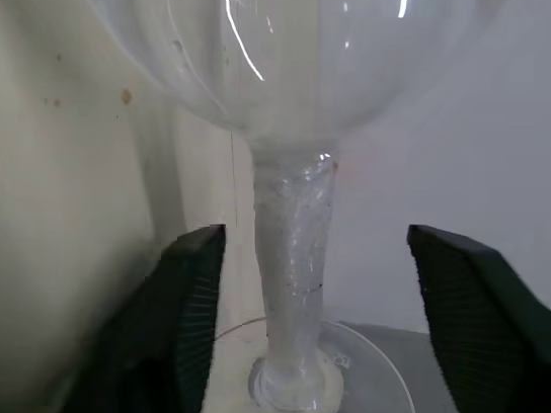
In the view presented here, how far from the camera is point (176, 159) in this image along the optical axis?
0.371 ft

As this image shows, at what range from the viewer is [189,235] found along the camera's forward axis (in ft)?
0.283

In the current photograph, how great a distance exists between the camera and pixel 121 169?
9.0 centimetres

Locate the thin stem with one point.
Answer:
(294, 246)

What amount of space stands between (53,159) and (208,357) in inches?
1.91

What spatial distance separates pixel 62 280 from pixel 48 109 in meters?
0.032

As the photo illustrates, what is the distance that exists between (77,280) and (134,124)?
0.126 feet

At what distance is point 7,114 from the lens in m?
0.064

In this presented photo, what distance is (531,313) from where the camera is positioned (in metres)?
0.066

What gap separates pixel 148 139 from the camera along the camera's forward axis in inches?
3.98

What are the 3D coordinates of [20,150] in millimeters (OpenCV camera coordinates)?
(-43, -10, 66)

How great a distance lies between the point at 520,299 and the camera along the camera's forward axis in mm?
68

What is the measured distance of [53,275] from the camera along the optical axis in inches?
2.85

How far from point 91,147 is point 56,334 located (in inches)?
1.45

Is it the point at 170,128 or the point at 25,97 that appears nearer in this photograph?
the point at 25,97

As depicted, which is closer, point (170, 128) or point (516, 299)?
point (516, 299)

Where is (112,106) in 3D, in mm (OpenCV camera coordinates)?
(-36, -22, 87)
